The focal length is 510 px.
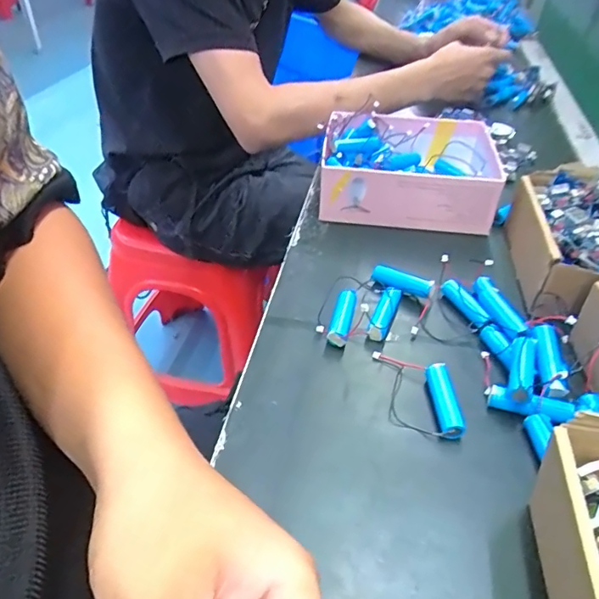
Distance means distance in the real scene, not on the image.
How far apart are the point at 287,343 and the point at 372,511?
5.44 inches

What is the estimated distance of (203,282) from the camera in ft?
3.404

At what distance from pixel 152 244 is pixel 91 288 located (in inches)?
28.99

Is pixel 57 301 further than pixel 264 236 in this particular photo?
No

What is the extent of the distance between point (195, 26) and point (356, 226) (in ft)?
1.168

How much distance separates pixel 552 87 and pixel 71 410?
0.801 m

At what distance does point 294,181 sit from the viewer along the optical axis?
94.7 cm

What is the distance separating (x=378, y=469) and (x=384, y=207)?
0.867 feet

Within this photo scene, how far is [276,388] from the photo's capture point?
0.343 m

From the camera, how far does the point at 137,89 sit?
78.0 centimetres

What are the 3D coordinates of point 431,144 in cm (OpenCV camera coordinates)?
(14.7, -17.3, 57.2)

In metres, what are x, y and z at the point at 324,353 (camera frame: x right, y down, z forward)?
(0.018, 0.039, 0.371)

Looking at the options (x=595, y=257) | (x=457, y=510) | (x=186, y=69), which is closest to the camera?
(x=457, y=510)

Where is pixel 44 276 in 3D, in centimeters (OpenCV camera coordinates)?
(-15.2, -1.4, 30.6)

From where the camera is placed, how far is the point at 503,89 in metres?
0.777

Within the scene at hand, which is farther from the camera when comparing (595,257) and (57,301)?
(595,257)

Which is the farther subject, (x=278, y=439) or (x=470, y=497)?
(x=278, y=439)

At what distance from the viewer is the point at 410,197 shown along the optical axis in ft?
1.543

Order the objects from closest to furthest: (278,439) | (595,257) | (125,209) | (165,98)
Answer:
(278,439), (595,257), (165,98), (125,209)

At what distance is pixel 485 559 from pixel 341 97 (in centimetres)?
55.8

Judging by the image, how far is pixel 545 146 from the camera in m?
0.683

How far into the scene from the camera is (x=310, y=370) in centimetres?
36.2

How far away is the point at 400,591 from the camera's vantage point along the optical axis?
246mm
